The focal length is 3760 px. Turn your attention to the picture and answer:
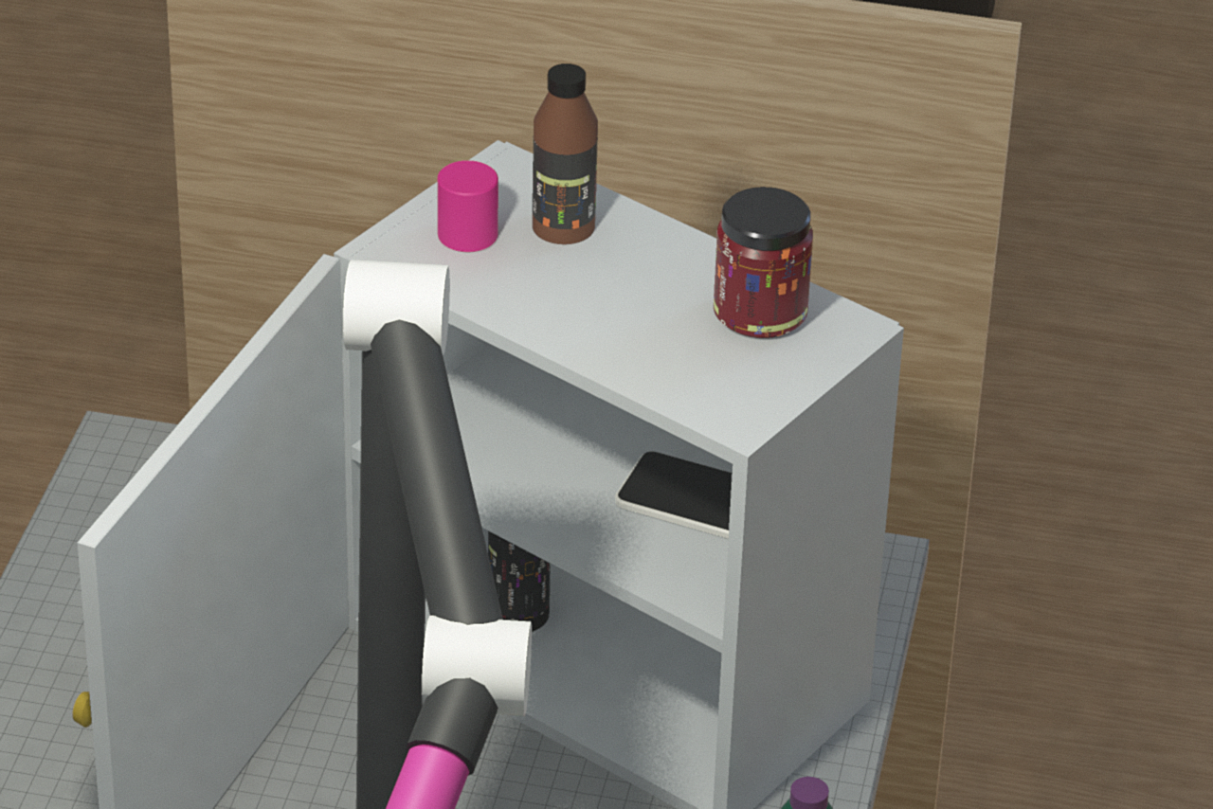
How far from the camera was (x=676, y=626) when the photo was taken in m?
2.930

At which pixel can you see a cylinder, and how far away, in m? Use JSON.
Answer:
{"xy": [467, 206], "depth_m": 2.945}

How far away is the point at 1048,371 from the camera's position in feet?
15.957

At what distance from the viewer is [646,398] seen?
2.832 m

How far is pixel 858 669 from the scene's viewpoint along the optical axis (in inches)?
122.23

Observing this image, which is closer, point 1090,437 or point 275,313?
point 275,313

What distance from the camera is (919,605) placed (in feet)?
12.435

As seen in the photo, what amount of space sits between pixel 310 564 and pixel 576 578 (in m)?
0.272

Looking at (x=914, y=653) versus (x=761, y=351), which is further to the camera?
(x=914, y=653)

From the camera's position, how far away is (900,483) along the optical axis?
3.700 m

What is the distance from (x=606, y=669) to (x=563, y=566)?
0.655 ft

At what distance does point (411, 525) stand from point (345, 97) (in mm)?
1131

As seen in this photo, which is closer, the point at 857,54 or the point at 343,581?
the point at 343,581

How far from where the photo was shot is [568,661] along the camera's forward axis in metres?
3.161

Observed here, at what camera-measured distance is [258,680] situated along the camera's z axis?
3044 mm

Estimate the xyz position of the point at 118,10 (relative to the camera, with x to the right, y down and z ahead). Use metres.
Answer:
(-0.712, -0.575, 5.491)

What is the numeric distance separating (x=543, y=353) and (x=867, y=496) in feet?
0.982

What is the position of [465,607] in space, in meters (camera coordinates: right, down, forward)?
(-0.092, 0.133, 2.454)
